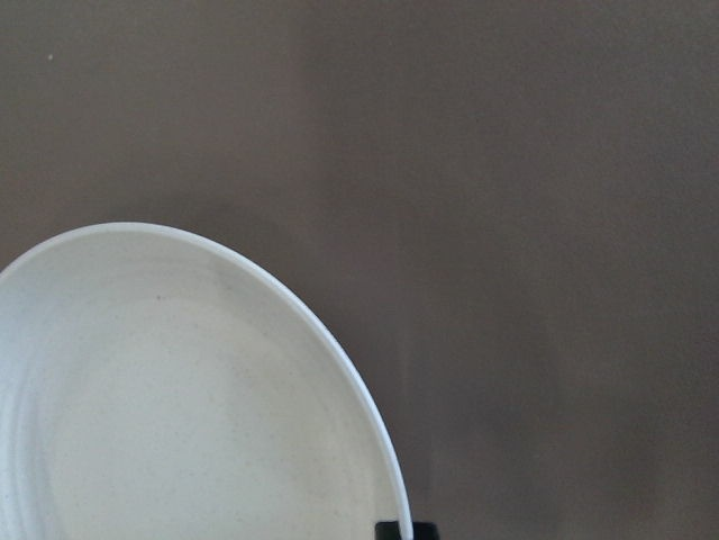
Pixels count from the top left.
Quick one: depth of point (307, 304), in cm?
19.3 cm
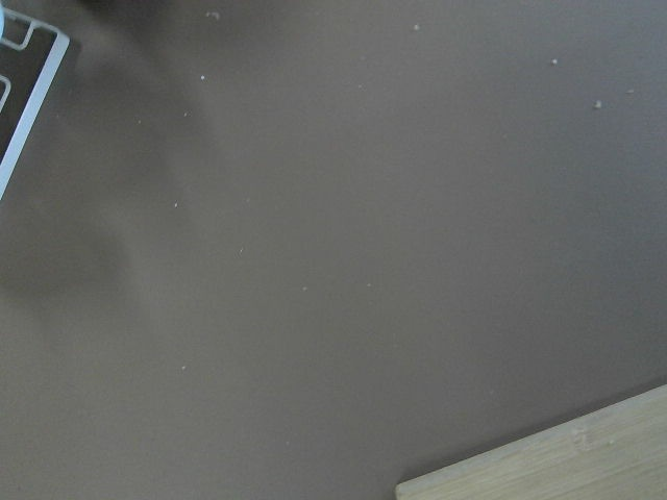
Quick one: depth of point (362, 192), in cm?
38.7 cm
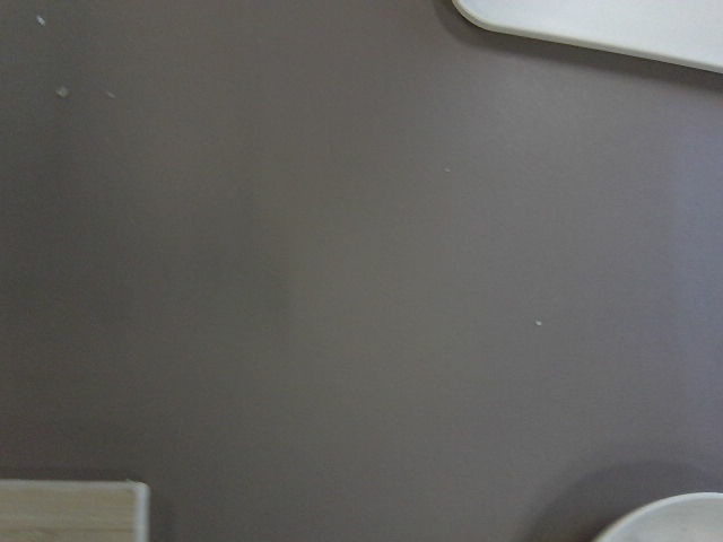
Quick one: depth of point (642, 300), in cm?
32.9 cm
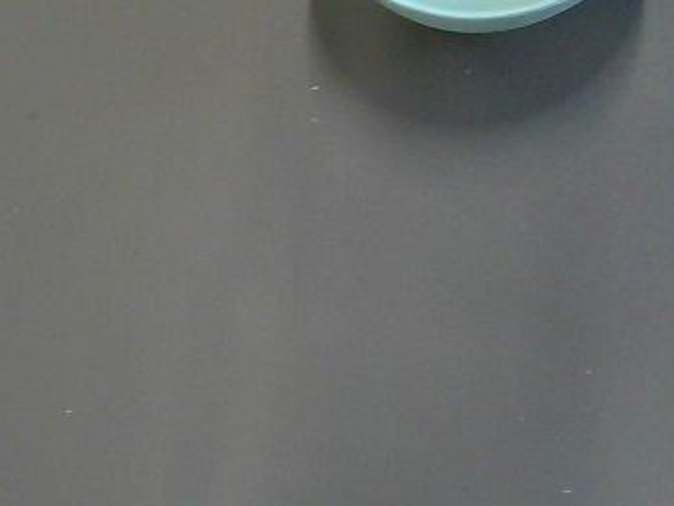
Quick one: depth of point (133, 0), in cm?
40.7 cm
